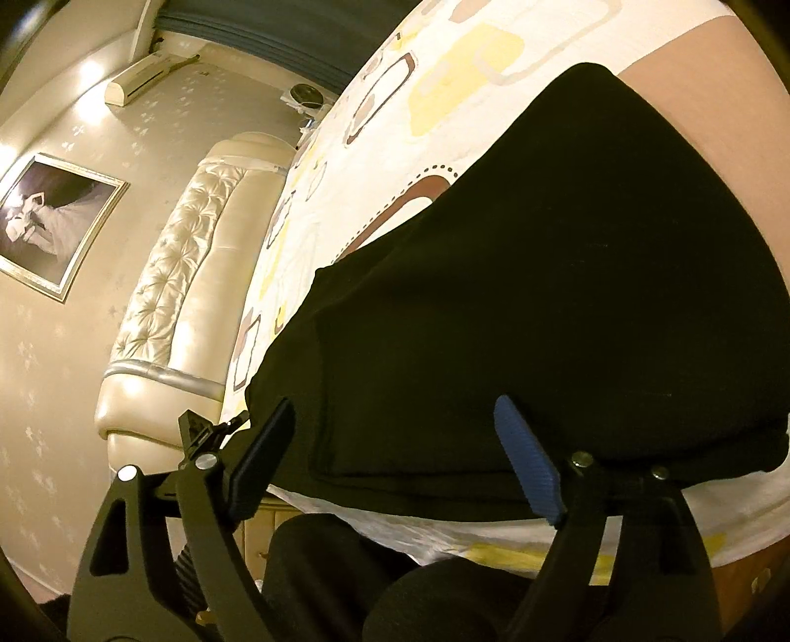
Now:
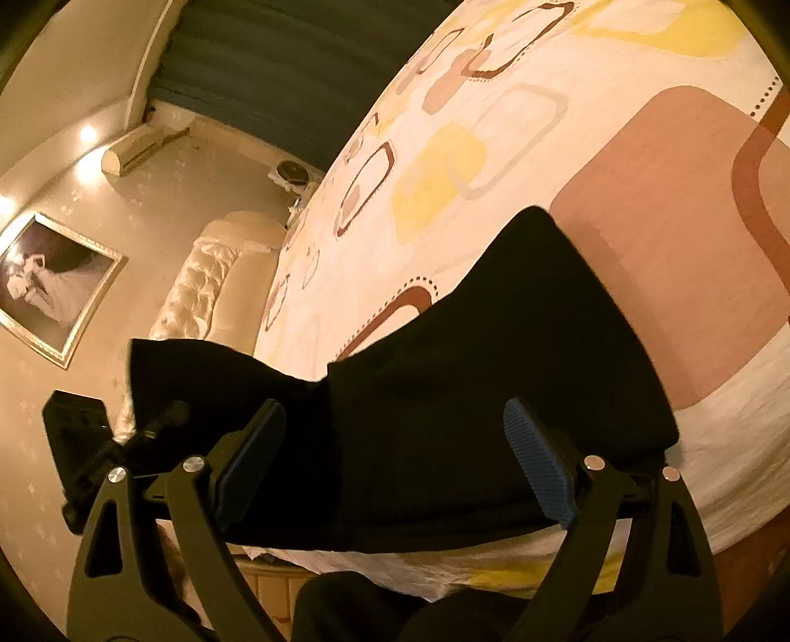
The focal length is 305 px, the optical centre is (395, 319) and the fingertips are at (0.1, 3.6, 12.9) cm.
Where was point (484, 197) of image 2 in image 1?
[519, 82]
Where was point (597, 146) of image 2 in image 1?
[662, 40]
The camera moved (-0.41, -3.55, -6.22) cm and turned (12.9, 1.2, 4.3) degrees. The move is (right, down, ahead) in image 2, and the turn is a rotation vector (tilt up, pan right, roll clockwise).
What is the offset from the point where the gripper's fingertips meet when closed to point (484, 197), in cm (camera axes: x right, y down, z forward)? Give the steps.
Match in image 1: (519, 82)
Lens distortion: too large to triangulate
Estimated depth ~ 28.2 cm
Right of the camera ~ 9.0 cm
Down from the camera ~ -12.3 cm
Offset = (right, down, depth) - fingertips = (9.0, -12.3, 28.2) - (0.1, 3.6, 12.9) = (8.9, -15.9, 15.3) cm
Between the fingers? no
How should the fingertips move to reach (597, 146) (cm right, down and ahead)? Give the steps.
Match in image 1: (662, 40)
Lens distortion: too large to triangulate
Estimated depth ~ 17.1 cm
Right of the camera ~ 15.9 cm
Down from the camera ~ -13.6 cm
Offset = (right, down, depth) - fingertips = (15.9, -13.6, 17.1) - (0.1, 3.6, 12.9) = (15.8, -17.2, 4.2) cm
Between the fingers? no
